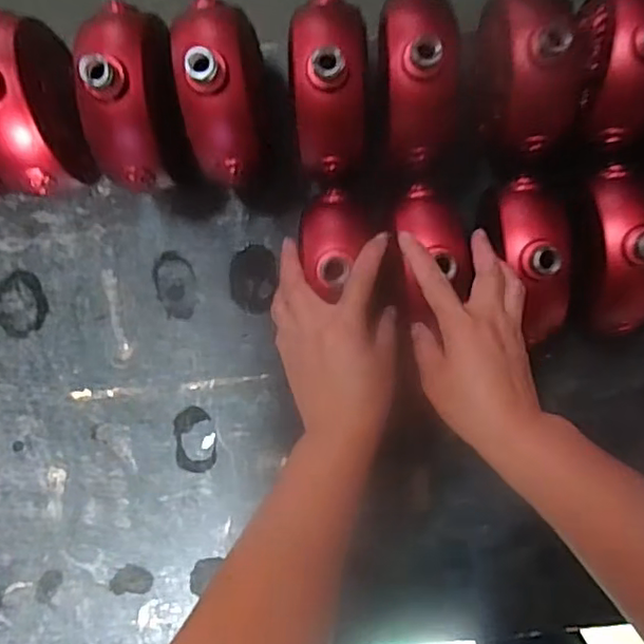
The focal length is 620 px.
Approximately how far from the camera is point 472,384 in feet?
1.33

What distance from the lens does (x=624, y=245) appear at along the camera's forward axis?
0.46m

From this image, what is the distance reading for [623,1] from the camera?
461 mm

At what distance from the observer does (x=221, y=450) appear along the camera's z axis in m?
0.64

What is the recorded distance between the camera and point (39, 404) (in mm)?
649

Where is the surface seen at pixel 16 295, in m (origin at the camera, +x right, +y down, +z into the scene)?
(-0.295, -0.025, 0.643)

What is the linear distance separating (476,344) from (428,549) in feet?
1.02

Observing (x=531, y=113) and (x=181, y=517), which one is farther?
(x=181, y=517)

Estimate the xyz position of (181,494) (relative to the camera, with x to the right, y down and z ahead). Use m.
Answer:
(-0.141, 0.176, 0.644)

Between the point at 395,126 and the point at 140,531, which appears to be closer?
the point at 395,126

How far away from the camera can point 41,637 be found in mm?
663

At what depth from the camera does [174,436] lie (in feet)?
2.10

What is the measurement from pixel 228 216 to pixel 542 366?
343 millimetres

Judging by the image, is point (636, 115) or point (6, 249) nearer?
point (636, 115)

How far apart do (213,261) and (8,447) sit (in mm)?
276

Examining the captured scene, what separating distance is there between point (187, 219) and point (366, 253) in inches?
9.11

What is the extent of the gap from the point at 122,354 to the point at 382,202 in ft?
1.00

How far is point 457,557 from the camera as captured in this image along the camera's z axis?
0.63 metres

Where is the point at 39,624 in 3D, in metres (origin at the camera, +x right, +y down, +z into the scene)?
(-0.288, 0.312, 0.663)

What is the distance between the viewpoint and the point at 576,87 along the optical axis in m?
0.48

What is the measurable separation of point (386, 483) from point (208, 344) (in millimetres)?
224
